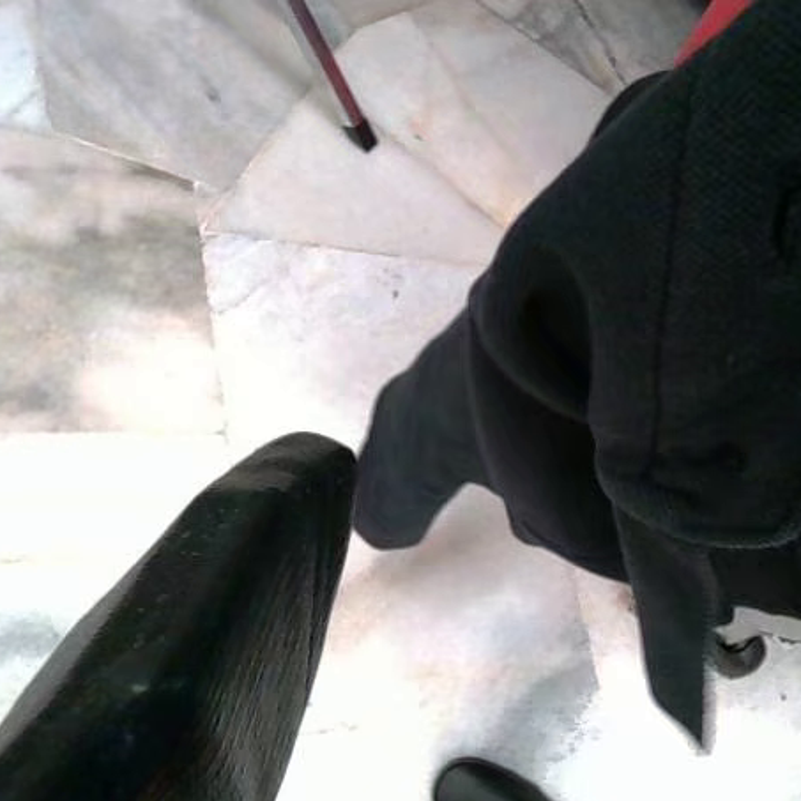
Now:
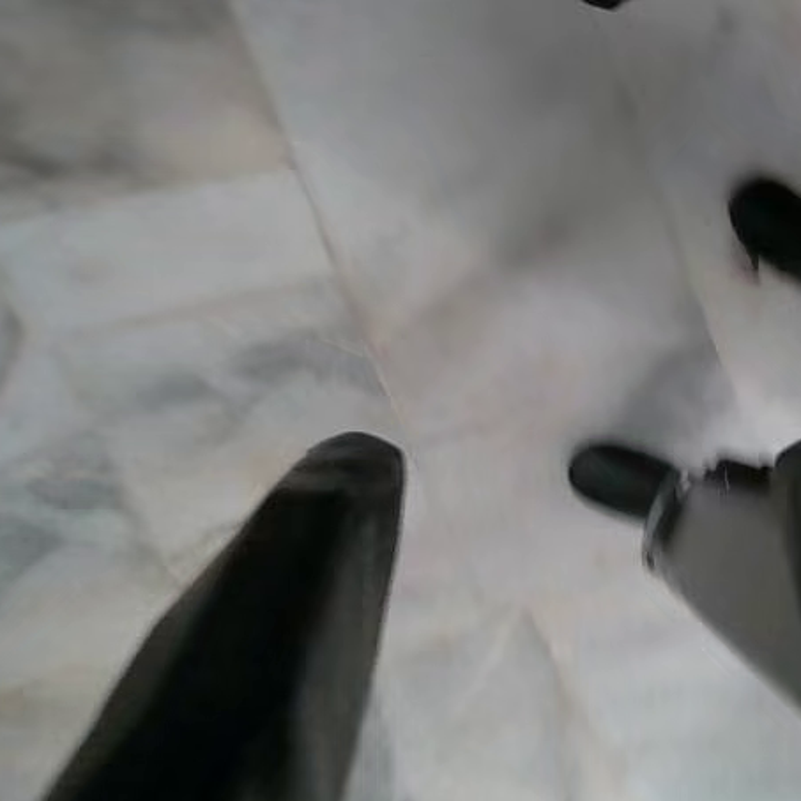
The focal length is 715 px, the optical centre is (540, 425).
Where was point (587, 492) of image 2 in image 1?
out of view
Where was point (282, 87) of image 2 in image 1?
[232, 364]
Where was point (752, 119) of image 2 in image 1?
hidden
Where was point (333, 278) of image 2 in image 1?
hidden
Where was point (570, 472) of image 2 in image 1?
[435, 790]
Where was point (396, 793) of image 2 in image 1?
out of view
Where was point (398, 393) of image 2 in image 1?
hidden
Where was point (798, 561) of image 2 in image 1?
on the gripper
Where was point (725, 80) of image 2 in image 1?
hidden
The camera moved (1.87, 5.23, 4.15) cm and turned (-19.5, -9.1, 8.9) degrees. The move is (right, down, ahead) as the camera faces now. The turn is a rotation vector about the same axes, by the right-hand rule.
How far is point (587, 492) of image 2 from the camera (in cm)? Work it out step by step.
Match in image 1: out of view, so can't triangulate
Depth by eye ≈ 66.2 cm
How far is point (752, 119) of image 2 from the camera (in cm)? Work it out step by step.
Match in image 1: hidden, so can't triangulate
Depth by eye ≈ 67.0 cm
